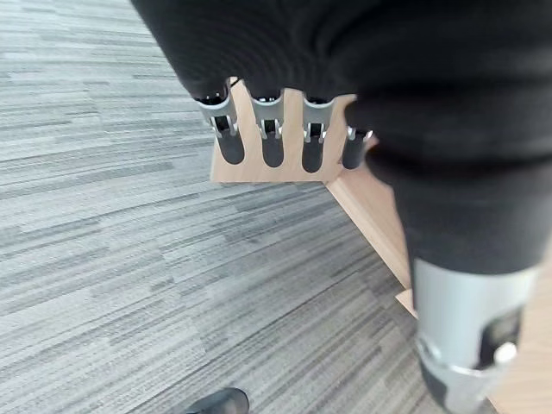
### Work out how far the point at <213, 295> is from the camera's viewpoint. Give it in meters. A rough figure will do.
0.51 m

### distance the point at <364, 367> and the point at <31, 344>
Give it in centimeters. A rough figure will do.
55 cm

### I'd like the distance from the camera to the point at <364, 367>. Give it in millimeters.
527 mm

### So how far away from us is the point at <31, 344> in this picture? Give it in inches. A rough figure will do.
15 in

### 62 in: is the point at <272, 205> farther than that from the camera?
no

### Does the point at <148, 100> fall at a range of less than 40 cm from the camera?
no

